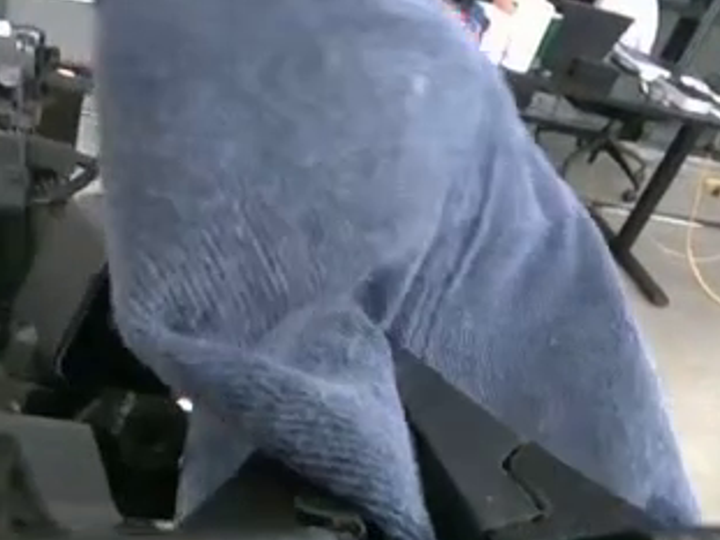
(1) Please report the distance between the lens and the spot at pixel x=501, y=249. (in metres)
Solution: Approximately 0.122m.
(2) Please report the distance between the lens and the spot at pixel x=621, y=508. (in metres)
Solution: Approximately 0.064m.
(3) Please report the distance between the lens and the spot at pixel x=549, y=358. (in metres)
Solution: Approximately 0.125m.
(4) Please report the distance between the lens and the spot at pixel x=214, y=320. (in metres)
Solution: Approximately 0.092m.
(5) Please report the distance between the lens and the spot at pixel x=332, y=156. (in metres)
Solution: Approximately 0.103m.
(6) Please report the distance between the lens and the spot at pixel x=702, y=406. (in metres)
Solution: Approximately 2.658m.
